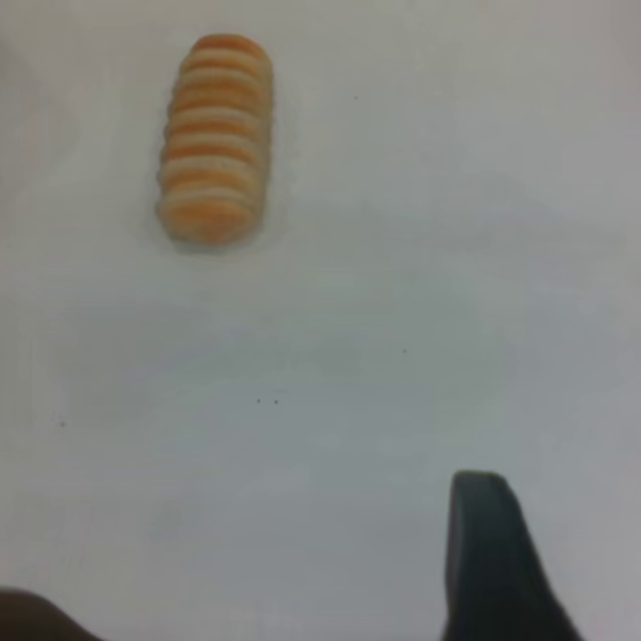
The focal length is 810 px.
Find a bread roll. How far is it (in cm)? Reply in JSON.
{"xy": [215, 139], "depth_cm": 47.3}
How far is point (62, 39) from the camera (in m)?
0.560
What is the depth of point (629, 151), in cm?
51.6
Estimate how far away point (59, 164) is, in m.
0.514
